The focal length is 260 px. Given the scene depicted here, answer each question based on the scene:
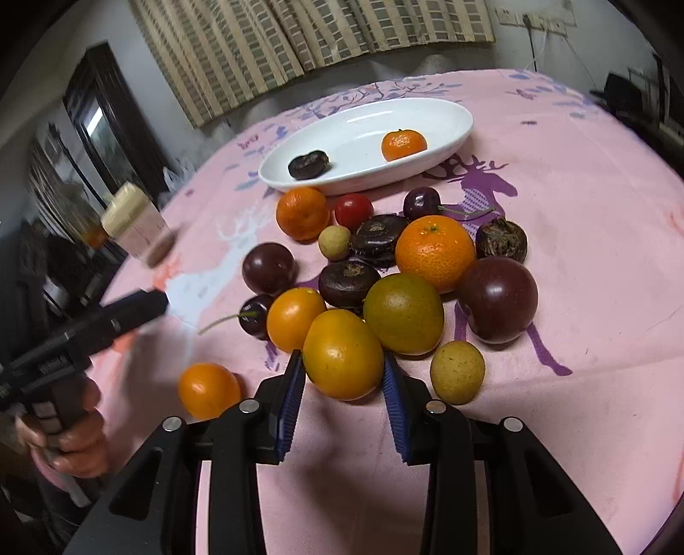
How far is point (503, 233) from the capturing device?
132 mm

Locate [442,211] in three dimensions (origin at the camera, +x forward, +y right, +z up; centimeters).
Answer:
(17.4, 7.1, 5.7)

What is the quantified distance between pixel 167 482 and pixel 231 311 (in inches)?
6.52

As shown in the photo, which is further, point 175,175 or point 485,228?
point 175,175

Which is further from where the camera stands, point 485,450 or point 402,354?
point 402,354

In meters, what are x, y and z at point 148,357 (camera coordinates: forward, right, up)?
(0.200, -0.192, -0.065)

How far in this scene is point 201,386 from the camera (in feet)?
0.401

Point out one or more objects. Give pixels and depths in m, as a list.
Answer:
- dark flat fruit (309,165): 0.255 m
- white oval plate (428,107): 0.282 m

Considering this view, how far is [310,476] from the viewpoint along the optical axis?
103 millimetres

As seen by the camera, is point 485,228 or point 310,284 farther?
point 310,284

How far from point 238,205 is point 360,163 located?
0.553 ft

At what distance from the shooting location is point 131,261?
1.238ft

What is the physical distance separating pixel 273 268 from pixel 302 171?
0.470ft

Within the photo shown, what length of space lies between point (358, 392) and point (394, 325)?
0.033 meters

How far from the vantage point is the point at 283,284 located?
177 millimetres

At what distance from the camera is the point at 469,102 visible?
31.7cm

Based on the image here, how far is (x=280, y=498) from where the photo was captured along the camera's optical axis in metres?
0.099

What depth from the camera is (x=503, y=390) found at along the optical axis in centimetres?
10.0
